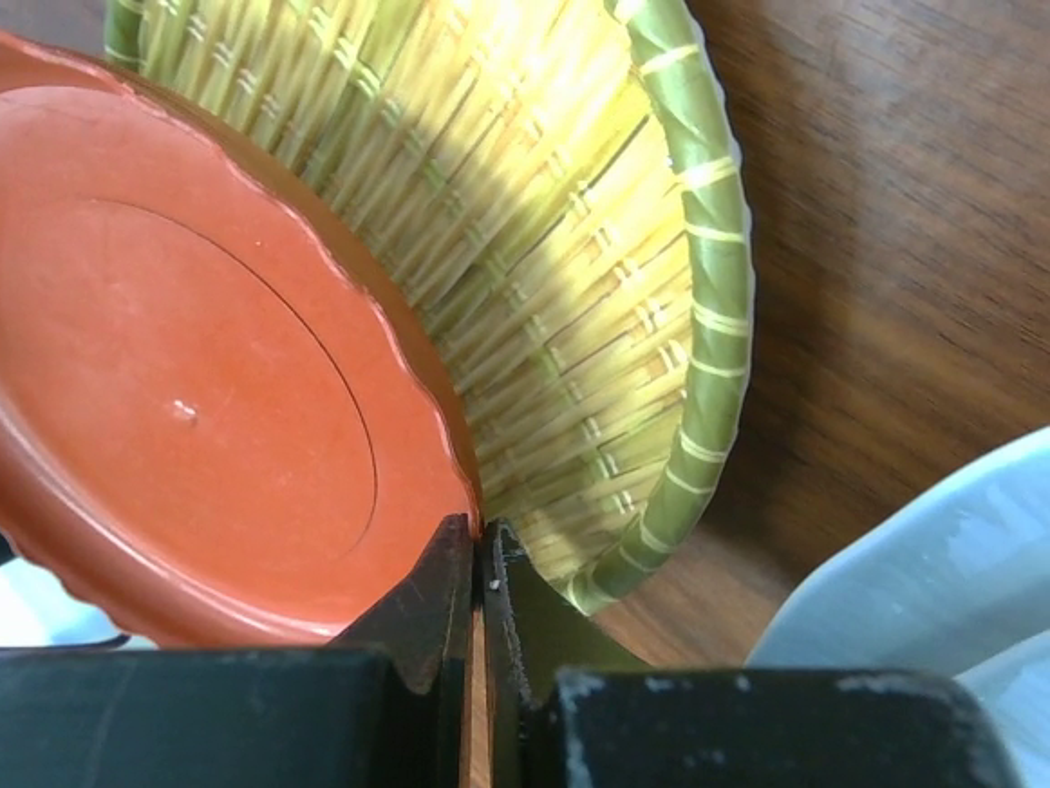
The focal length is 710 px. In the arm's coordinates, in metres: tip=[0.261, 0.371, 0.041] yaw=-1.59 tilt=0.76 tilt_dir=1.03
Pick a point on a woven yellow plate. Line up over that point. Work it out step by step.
Woven yellow plate: pixel (530, 158)
Where the gripper would land: (520, 500)
Error right in the picture ~ 0.001 m
Error up in the picture ~ 0.072 m
Picture right, in the arm's axes = (cos(yaw), sin(yaw)) = (cos(-1.59), sin(-1.59)) = (-0.019, -1.000)
Picture up, in the arm's axes = (-sin(yaw), cos(yaw)) = (1.000, -0.019)
Move = error right * picture right + error up * picture up = 0.001 * (-0.019, -1.000) + 0.072 * (1.000, -0.019) = (0.072, -0.002) m
New position = tip + move = (0.261, 0.371) + (0.072, -0.002) = (0.333, 0.369) m
Distance to move = sqrt(0.072**2 + (-0.002)**2) = 0.072 m
Lined up before the move (within 0.02 m)? 0.072 >= 0.02, so no
